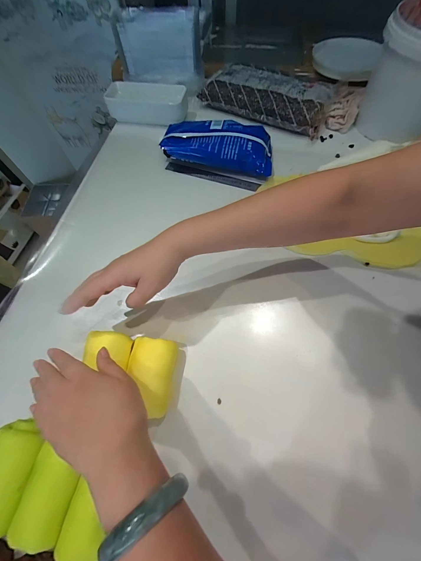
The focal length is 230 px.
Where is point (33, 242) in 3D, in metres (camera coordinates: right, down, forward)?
(-1.179, -0.254, 1.563)

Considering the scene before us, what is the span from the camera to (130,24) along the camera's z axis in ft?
1.856

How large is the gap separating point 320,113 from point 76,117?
3.815ft

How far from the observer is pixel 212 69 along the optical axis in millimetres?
700

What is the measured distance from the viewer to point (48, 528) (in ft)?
0.837

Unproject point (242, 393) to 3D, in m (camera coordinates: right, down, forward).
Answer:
(0.046, 0.165, 0.343)

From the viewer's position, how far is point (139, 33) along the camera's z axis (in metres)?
0.571

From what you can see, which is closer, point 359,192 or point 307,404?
point 359,192

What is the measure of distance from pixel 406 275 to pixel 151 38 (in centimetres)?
77.6

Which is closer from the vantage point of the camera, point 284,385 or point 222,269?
point 284,385

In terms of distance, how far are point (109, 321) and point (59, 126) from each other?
51.86 inches

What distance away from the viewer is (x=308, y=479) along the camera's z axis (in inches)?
11.70

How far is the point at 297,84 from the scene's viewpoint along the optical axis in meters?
0.583

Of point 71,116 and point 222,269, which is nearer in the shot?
point 222,269

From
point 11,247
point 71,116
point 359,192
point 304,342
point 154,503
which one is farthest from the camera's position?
point 11,247

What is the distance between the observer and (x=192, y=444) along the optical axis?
1.035 ft

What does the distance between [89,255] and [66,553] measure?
49.6 centimetres

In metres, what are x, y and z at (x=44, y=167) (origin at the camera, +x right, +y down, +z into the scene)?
(-1.001, -0.679, 1.414)

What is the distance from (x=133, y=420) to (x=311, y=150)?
0.631 m

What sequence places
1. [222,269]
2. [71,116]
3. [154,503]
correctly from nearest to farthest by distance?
[154,503] → [222,269] → [71,116]

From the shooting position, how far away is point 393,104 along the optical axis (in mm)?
474

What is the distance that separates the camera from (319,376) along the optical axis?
344mm

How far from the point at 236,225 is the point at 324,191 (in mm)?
106
